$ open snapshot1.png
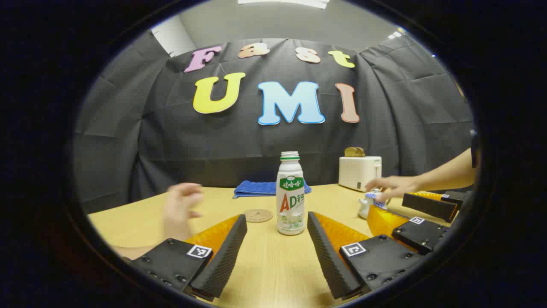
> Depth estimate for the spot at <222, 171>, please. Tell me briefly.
0.730 meters, roughly.
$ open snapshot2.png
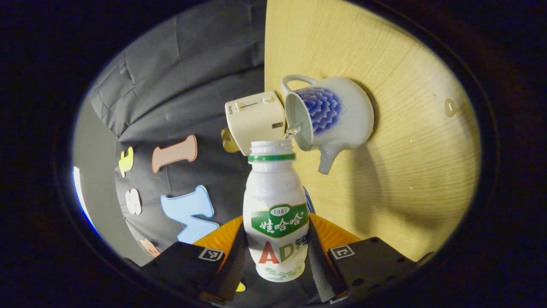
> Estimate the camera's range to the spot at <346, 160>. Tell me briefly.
Somewhere near 0.191 meters.
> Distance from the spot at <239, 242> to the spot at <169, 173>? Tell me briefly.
approx 0.665 meters
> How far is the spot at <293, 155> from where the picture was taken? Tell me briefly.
0.106 meters.
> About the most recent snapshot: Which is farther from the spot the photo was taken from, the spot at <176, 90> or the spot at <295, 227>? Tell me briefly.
The spot at <176, 90> is more distant.
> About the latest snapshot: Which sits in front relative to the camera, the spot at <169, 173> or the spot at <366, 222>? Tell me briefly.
Going with the spot at <366, 222>.
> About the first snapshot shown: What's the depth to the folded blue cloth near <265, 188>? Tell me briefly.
About 0.648 meters.
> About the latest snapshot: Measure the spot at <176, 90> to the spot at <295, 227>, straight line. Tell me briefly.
approx 0.814 meters
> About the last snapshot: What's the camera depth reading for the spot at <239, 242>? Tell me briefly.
The spot at <239, 242> sits about 0.086 meters away.
